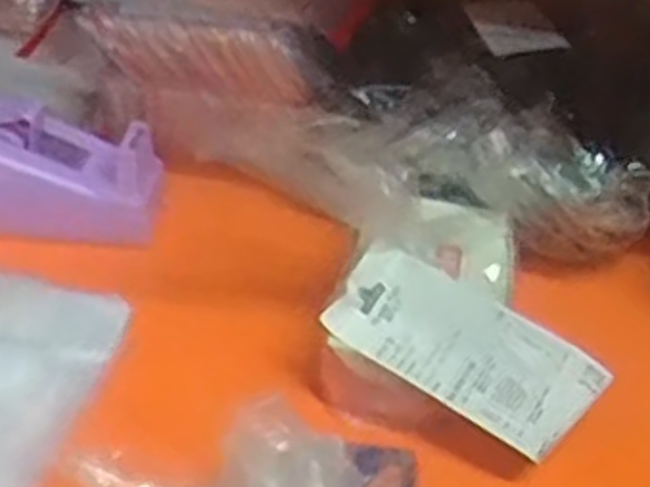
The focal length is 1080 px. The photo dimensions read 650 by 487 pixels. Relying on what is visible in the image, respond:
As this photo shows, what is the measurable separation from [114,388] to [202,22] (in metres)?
0.30

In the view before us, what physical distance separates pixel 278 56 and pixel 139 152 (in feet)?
0.45

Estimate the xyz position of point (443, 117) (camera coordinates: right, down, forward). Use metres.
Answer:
(0.091, -0.096, 0.816)

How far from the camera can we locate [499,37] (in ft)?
2.96

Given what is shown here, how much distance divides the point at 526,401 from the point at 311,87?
341 mm

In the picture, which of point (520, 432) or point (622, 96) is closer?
point (520, 432)

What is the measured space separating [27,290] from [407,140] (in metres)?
0.31

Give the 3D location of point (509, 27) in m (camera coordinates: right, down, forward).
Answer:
(0.156, -0.184, 0.904)

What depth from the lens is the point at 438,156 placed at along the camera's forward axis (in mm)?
840

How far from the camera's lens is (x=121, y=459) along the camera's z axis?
765mm

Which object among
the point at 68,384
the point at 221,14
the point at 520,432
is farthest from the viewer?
the point at 221,14

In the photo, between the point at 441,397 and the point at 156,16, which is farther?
the point at 156,16

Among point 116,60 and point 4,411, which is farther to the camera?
point 116,60

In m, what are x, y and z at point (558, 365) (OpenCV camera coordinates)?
(0.156, 0.082, 0.711)

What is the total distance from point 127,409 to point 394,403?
0.19m

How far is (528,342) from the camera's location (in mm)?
718

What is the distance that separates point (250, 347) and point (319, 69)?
257mm

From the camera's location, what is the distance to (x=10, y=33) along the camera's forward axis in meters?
0.93

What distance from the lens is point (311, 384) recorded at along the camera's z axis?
775mm

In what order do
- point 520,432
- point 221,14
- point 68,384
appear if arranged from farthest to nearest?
1. point 221,14
2. point 68,384
3. point 520,432

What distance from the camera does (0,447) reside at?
721 mm

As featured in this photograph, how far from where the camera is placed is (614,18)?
86.4 cm

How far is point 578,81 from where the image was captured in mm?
936
